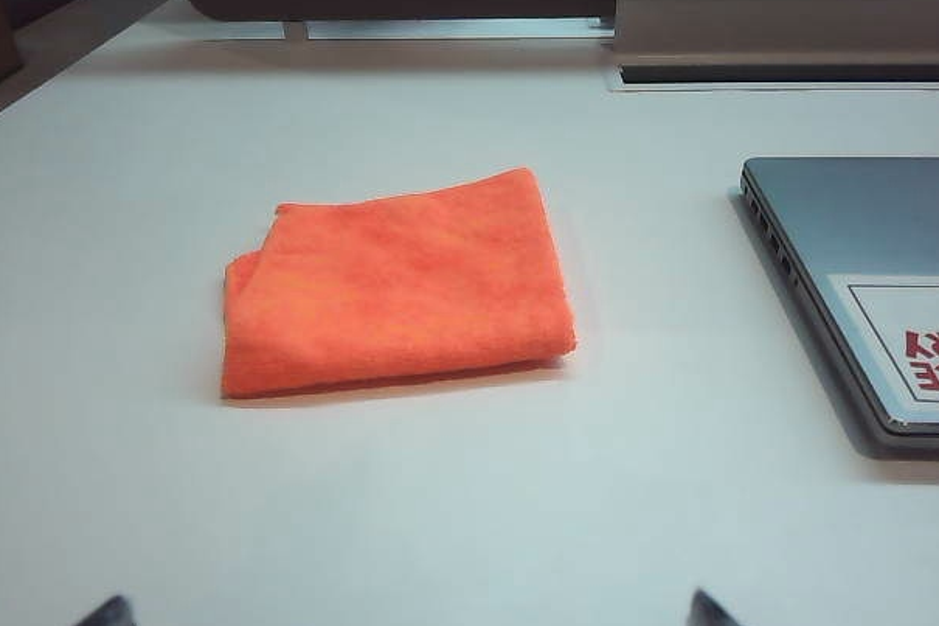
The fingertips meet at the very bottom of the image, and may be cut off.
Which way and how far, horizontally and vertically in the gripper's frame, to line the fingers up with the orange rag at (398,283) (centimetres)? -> Shift 3.3 centimetres to the left and 6.6 centimetres down.
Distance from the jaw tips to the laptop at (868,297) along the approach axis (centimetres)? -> Around 22.3 centimetres forward.
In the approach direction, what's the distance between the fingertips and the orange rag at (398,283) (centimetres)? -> Approx. 25.5 centimetres.
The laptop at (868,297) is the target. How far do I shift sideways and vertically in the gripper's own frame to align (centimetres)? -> The in-plane displacement from the gripper axis to the laptop at (868,297) amounts to 18.2 centimetres to the right and 5.8 centimetres down.
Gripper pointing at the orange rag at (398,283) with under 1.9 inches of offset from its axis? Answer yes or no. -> no
